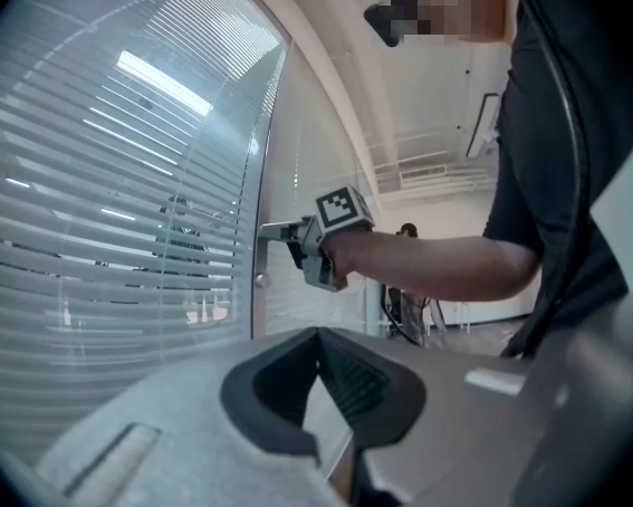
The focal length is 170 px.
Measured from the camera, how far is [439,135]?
7.319 feet

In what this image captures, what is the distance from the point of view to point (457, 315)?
2.71 metres

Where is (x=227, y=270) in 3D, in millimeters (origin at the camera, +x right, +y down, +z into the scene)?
(-166, 34, 291)

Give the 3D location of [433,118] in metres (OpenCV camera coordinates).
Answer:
(1.919, -2.119, 1.942)

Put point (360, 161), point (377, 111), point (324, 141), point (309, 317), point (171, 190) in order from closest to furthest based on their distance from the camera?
1. point (171, 190)
2. point (309, 317)
3. point (324, 141)
4. point (360, 161)
5. point (377, 111)

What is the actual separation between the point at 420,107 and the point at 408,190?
59.16 inches

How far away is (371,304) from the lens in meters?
1.38

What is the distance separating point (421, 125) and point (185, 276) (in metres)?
3.47

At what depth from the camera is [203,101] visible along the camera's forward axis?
228 mm

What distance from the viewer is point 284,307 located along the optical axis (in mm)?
425

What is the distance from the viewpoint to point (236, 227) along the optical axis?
31.4 cm

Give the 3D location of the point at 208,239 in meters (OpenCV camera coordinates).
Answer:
(-0.189, -0.023, 0.262)

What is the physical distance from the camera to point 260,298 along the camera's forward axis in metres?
0.34

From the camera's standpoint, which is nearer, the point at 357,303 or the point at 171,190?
the point at 171,190

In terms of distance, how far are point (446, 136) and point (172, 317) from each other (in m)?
3.89

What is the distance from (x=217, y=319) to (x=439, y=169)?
4011 millimetres

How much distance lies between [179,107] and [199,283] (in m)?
0.33

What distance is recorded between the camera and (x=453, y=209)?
304.0 cm

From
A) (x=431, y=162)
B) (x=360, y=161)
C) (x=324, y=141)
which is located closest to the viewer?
(x=324, y=141)

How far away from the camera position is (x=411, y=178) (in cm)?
288.3

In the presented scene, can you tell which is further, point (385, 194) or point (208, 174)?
point (385, 194)

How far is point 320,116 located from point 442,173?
3.08 meters

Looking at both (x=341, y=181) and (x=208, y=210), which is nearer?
(x=208, y=210)
